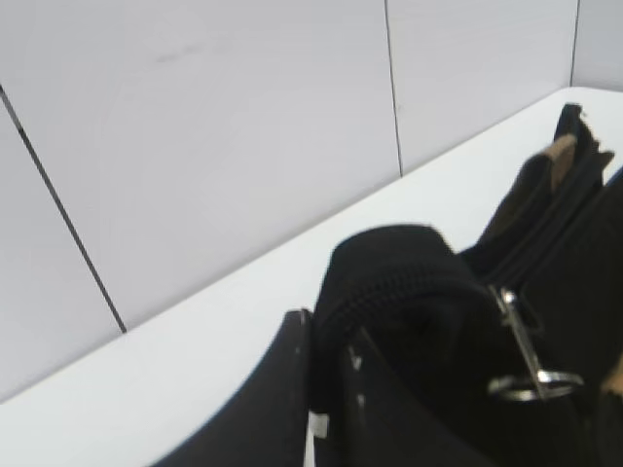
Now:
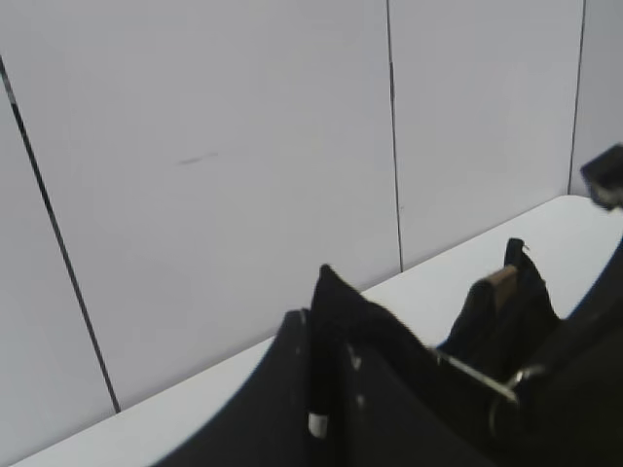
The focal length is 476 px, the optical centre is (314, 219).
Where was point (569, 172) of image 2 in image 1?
[573, 61]
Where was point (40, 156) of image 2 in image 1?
out of view
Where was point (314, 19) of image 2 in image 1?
out of view
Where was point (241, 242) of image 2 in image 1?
[232, 152]
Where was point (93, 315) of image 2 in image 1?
[84, 237]
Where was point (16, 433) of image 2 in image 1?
[19, 361]
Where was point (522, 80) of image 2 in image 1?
out of view
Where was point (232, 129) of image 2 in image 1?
[208, 23]
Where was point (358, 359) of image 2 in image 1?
on the gripper
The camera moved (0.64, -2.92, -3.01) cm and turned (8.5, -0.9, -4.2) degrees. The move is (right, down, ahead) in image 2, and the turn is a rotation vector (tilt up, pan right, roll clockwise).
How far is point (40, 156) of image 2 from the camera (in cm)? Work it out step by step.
Same point in image 1: out of view, so can't triangulate
Depth by eye ≈ 43.8 cm
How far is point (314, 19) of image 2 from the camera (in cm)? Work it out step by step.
Same point in image 1: out of view, so can't triangulate
Depth by eye ≈ 55.2 cm
